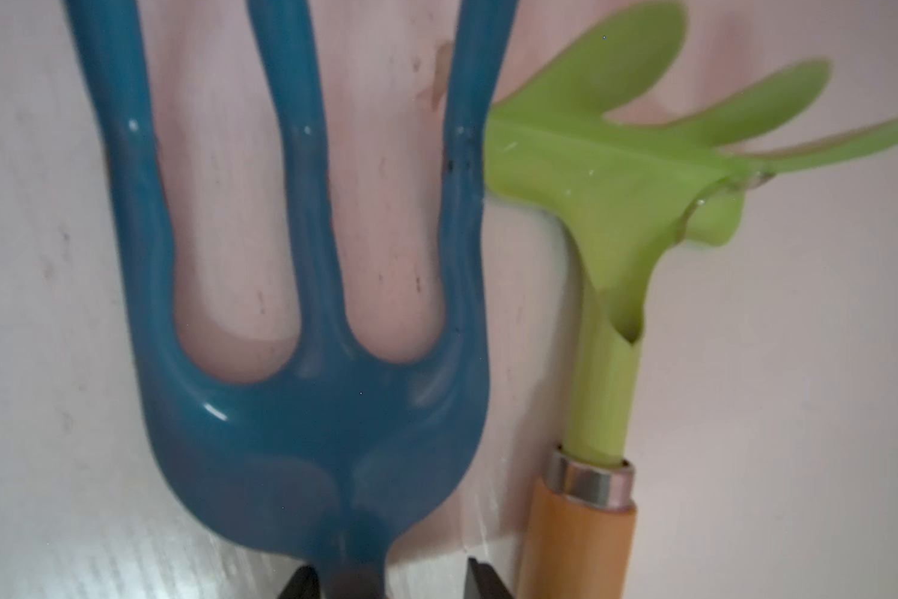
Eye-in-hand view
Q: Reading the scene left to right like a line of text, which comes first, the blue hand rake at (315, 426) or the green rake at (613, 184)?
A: the blue hand rake
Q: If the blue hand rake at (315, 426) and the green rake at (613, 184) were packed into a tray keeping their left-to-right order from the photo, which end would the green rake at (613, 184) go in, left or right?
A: right
